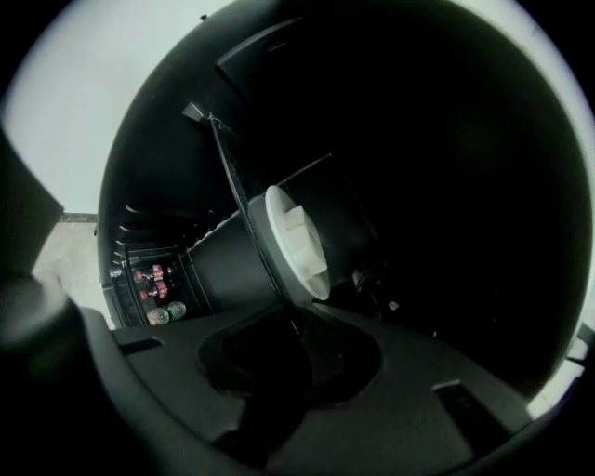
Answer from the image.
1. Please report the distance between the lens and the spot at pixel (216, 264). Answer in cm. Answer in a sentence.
I'd say 38.0cm.
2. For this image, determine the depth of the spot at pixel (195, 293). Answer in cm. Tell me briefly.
About 39.5cm from the camera.
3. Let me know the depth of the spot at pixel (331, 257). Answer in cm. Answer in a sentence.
I'd say 29.7cm.
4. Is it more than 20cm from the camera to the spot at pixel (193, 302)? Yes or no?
yes
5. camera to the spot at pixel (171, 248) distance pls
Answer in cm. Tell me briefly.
35.6cm from the camera.
